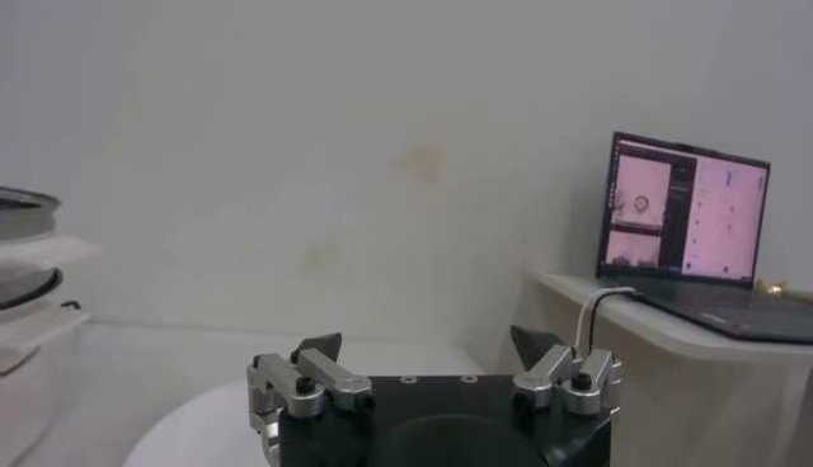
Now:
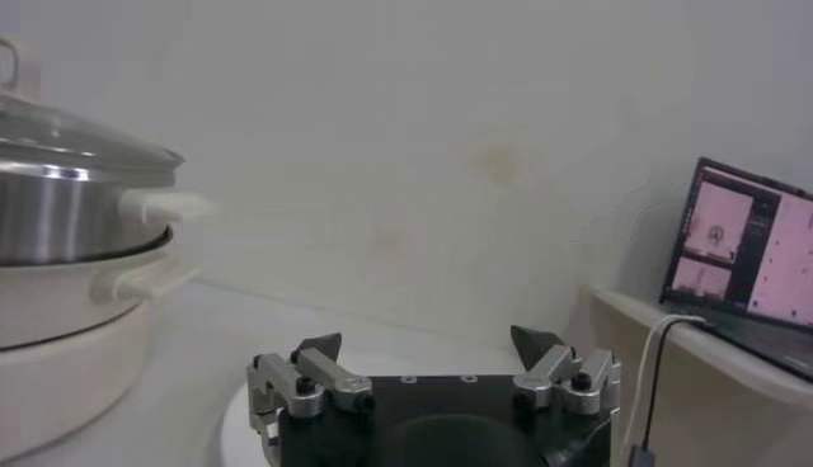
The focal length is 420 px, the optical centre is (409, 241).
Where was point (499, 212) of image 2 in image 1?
[431, 210]
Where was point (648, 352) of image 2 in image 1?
[581, 328]
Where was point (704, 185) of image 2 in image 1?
[622, 159]
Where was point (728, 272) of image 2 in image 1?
[658, 239]
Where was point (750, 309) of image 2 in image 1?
[684, 271]
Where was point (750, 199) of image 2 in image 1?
[668, 166]
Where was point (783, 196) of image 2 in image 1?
[698, 158]
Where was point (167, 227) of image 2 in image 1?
[54, 274]
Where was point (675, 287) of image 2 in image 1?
[609, 261]
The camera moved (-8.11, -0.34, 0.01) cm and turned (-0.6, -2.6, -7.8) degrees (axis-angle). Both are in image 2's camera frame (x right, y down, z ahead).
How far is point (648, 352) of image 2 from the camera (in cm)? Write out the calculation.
Same point in image 1: (581, 328)
Lens distortion: small
With the camera's turn undone = (581, 328) rotated by (0.6, 2.6, 7.8) degrees = (590, 349)
Disparity in x = 590 - 648 = -58 px
Pixels from centre = 590 - 409 = 181 px
Depth = (focal length * move right - pixels from centre * move ahead) / disparity = (420 * (-8.11) - 181 * 0.01) / (-58) = (-3406.2 - 1.81) / (-58) = -3408.01 / (-58) = 58.8 cm
